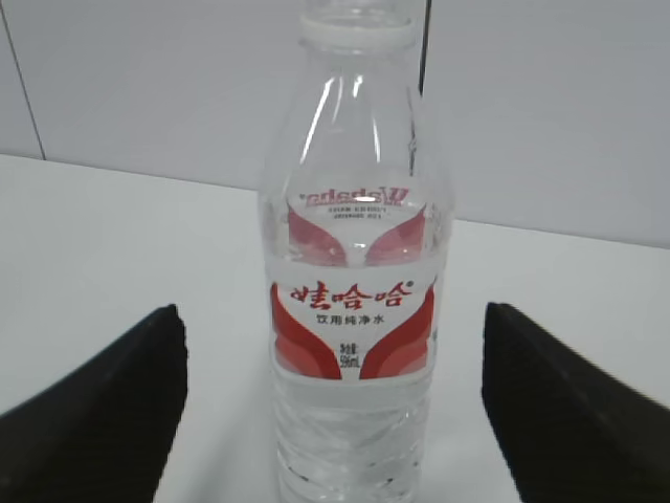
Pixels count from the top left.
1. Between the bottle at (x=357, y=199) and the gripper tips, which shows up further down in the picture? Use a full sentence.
In the picture, the gripper tips appear further down.
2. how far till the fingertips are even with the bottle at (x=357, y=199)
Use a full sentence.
Only counting the approach direction, the bottle at (x=357, y=199) is forward of the fingertip plane by 3.9 centimeters.
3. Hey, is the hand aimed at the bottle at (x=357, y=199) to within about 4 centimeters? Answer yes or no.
yes
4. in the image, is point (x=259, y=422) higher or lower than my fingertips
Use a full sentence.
Point (x=259, y=422) is lower in the image.
